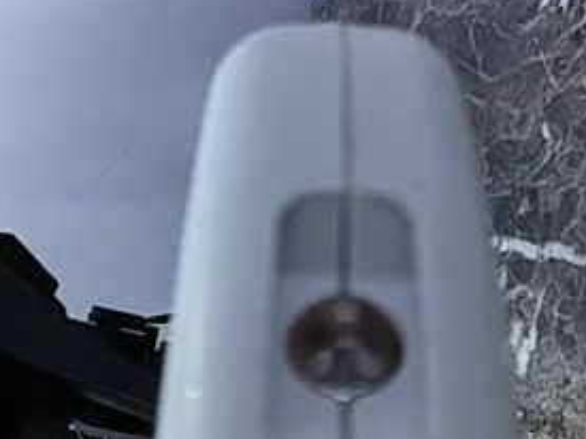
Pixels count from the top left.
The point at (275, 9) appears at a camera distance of six hundred eighty-four millimetres.
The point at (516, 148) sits two hundred fifty-two millimetres from the camera.
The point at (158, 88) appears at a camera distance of six hundred ninety-nine millimetres.
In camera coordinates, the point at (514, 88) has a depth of two hundred sixty-three millimetres.
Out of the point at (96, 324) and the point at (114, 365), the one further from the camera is the point at (96, 324).
